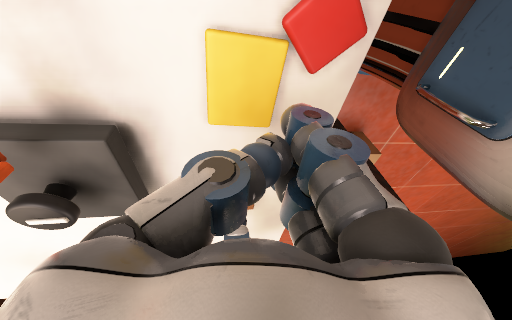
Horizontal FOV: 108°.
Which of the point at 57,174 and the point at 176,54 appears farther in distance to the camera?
the point at 57,174

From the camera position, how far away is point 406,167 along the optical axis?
1.609m

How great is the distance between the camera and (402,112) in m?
0.312

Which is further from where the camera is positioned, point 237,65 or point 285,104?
point 285,104

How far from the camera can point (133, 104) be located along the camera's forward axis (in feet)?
0.521

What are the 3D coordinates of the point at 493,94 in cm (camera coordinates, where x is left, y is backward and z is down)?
(-24.8, -19.7, -6.8)

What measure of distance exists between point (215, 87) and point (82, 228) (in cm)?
30.3

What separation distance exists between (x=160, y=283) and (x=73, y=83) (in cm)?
17.9

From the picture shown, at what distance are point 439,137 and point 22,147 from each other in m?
0.433

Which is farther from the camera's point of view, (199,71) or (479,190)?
(479,190)

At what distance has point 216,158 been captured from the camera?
7.6 cm

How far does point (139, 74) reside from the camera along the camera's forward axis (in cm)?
14.3

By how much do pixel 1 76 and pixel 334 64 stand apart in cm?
24.6

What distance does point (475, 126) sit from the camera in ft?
0.697

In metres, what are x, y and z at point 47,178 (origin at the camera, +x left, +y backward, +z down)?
(0.177, -0.161, 0.016)

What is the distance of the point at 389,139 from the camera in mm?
1338

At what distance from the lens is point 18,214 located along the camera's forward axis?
0.465ft

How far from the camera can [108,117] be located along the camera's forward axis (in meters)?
0.164

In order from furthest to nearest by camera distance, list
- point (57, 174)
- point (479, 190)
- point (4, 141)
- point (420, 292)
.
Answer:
point (479, 190), point (57, 174), point (4, 141), point (420, 292)

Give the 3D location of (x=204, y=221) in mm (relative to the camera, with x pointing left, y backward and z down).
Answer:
(17, -61, 20)

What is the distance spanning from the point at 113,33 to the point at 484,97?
0.350m

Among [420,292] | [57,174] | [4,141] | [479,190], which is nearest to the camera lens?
[420,292]

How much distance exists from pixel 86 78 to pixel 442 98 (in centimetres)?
38.1
